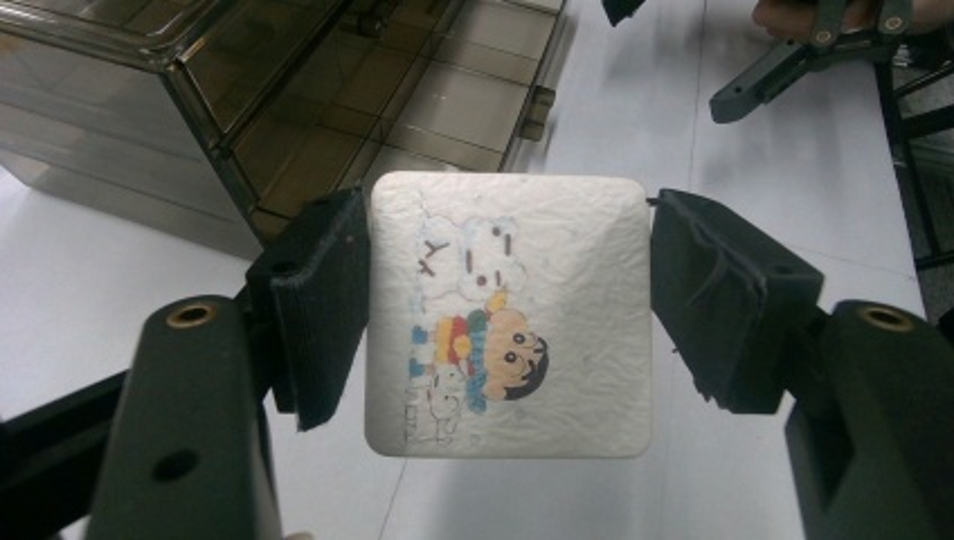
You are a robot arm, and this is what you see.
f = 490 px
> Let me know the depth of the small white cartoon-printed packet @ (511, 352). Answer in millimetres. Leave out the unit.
88
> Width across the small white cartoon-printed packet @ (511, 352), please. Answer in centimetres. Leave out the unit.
5.1
